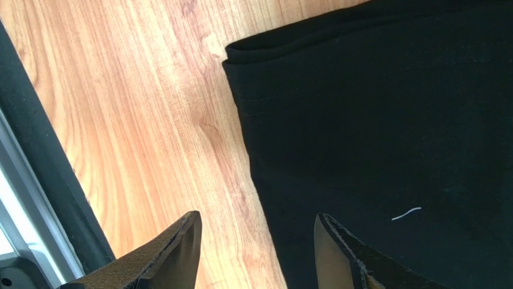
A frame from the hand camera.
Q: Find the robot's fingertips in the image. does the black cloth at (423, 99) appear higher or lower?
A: Higher.
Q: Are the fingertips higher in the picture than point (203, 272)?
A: Yes.
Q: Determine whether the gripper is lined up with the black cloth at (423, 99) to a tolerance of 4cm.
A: No.
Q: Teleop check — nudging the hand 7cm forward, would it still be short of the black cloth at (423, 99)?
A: No.
